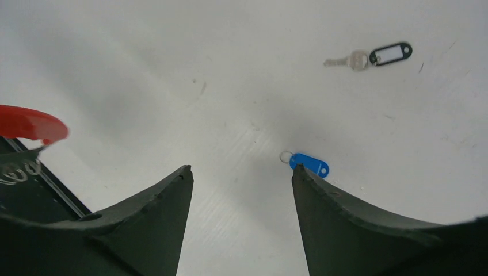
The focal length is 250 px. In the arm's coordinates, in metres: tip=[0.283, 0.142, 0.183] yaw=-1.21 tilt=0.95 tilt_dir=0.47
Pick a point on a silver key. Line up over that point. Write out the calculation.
Silver key: at (354, 60)
Going straight down, the gripper lands at: (263, 162)
Gap right in the picture ≈ 0.112 m
Gap up in the picture ≈ 0.124 m
Picture right, in the arm's axes = (cos(yaw), sin(yaw)) = (cos(-1.21), sin(-1.21)) = (0.353, -0.936)
Picture up, in the arm's axes = (-sin(yaw), cos(yaw)) = (0.936, 0.353)
Move = gap right * picture right + gap up * picture up = 0.112 * (0.353, -0.936) + 0.124 * (0.936, 0.353) = (0.156, -0.061) m
Goal = tip + move = (0.283, 0.142) + (0.156, -0.061) = (0.439, 0.081) m
Length of the move = sqrt(0.156^2 + (-0.061)^2) = 0.168 m
Lined up to begin with (within 0.02 m)? 0.168 >= 0.02, so no
